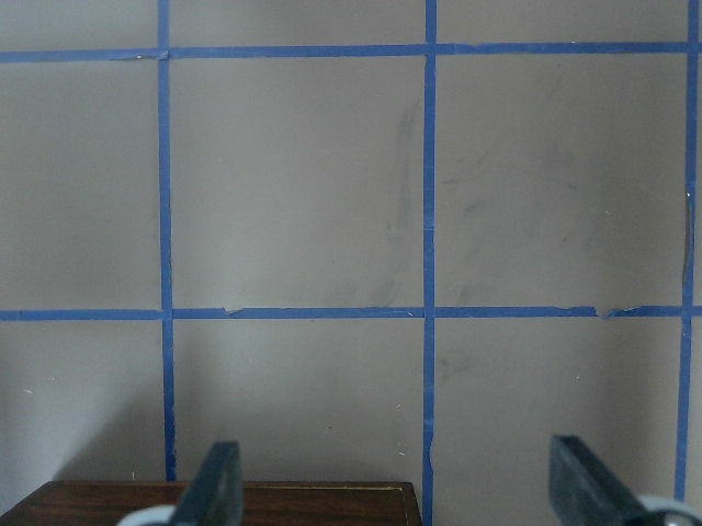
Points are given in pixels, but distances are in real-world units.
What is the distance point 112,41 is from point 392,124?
26.9cm

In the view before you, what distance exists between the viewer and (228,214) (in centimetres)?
47.3

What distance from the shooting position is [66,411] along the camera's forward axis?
0.484m

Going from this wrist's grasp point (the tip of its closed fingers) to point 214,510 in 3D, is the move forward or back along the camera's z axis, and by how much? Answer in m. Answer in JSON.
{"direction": "back", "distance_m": 0.042}

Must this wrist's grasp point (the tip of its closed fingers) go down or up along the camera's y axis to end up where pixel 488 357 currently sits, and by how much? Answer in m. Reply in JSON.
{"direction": "down", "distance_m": 0.032}

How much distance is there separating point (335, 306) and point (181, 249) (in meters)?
0.153

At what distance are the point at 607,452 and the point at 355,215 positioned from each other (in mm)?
328

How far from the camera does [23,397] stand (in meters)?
0.484

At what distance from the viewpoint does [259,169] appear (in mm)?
470

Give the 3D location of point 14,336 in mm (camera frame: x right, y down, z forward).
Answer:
(-327, 74, 482)

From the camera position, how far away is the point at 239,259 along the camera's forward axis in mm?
475

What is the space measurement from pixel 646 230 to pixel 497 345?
0.572ft

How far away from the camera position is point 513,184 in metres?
0.468

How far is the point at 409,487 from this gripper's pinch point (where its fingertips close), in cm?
35.1

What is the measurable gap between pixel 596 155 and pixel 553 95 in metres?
0.067

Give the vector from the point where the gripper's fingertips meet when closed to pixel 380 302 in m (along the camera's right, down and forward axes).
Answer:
(0.011, -0.019, 0.316)

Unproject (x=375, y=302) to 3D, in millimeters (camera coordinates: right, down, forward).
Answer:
(17, 41, 475)

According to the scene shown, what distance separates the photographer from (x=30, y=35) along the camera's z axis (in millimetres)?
467

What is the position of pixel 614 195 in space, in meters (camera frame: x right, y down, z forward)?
(0.238, -0.059, 0.468)

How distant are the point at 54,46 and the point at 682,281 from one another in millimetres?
624

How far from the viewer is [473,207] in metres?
0.470

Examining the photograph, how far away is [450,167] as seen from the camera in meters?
0.468
